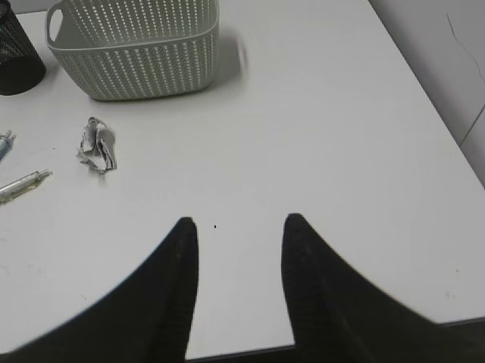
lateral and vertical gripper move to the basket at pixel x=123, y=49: left by 12.3 cm, then up by 2.1 cm
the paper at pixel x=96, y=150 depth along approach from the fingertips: 31.0 cm
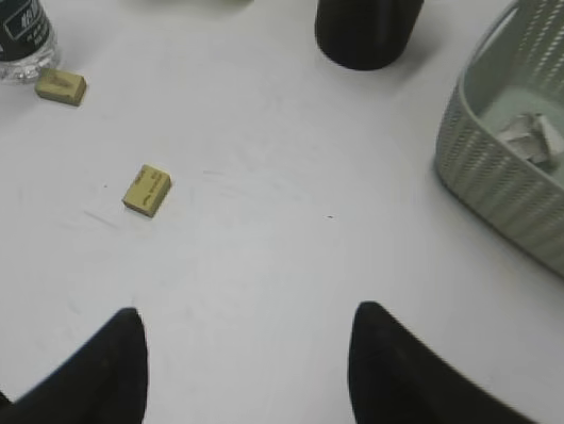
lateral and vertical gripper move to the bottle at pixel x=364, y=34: right by 9.1 cm, then up by 4.8 cm
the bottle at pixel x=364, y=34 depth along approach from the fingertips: 31.9 cm
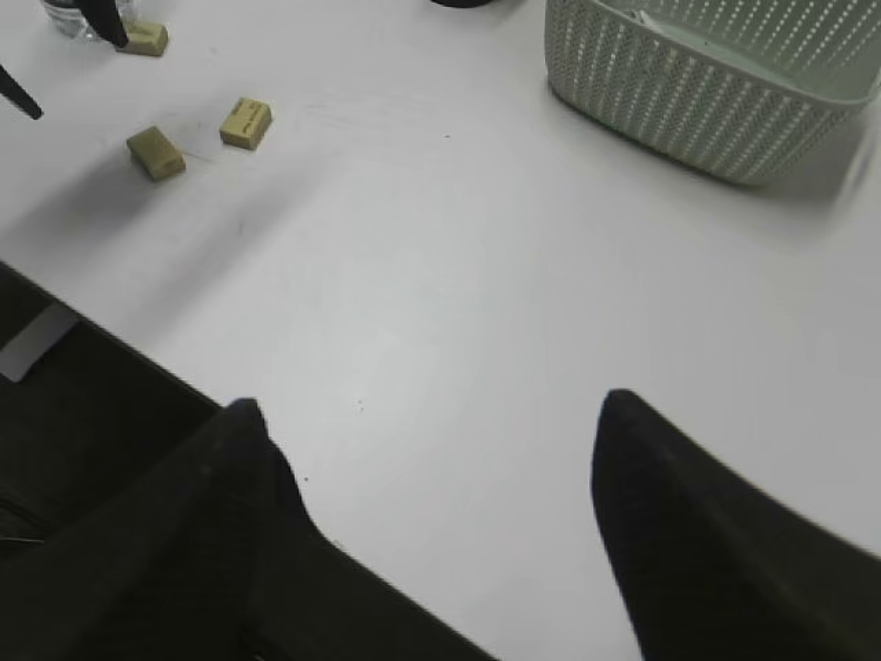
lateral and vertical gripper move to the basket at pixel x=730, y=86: right by 17.0 cm, then up by 2.7 cm
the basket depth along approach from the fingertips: 29.3 cm
